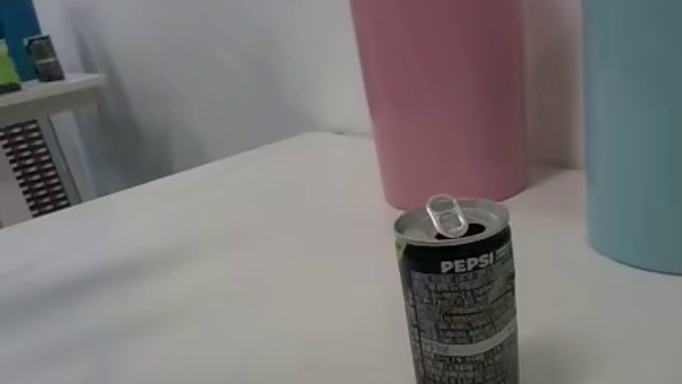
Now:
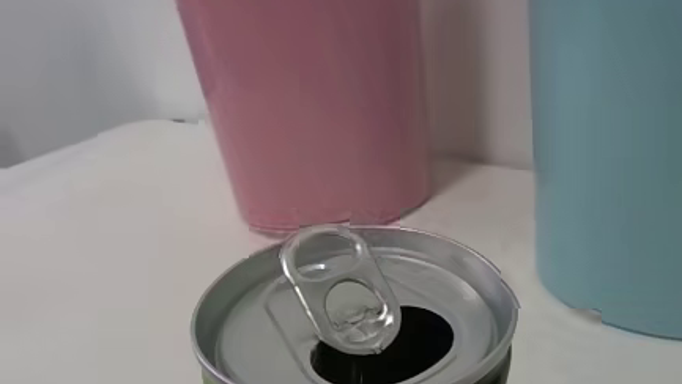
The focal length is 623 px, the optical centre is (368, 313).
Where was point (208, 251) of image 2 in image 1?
[361, 217]
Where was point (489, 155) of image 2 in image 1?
[573, 162]
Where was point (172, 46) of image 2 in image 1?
[340, 75]
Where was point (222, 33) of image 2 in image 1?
[388, 69]
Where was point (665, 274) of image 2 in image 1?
[657, 229]
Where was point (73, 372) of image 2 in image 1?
[276, 276]
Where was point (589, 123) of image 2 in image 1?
[611, 131]
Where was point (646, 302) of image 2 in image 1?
[647, 249]
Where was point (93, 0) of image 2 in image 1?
[284, 39]
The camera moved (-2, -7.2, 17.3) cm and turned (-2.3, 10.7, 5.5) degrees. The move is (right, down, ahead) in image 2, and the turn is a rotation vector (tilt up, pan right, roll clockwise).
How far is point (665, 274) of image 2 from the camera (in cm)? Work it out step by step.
Same point in image 1: (657, 229)
Lens distortion: small
Without the rotation = (657, 229) rotated by (2.3, -10.7, -5.5) degrees = (517, 189)
Disparity in x = 517 - 665 = -148 px
Pixels from centre = 517 - 368 = 149 px
Depth = (focal length * move right - pixels from centre * move ahead) / disparity = (623 * (-2) - 149 * 17.3) / (-148) = (-1246 - 2577.7) / (-148) = -3823.7 / (-148) = 25.8 cm
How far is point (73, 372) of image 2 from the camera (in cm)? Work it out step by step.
Same point in image 1: (276, 276)
Lens distortion: small
Without the rotation = (276, 276) rotated by (2.3, -10.7, -5.5) degrees = (147, 264)
Disparity in y = 264 - 372 = -108 px
Pixels from centre = 264 - 313 = -49 px
Depth = (focal length * move down - pixels from centre * move ahead) / disparity = (623 * (-7.2) - (-49) * 17.3) / (-108) = (-4485.6 - (-847.7)) / (-108) = -3637.9 / (-108) = 33.7 cm
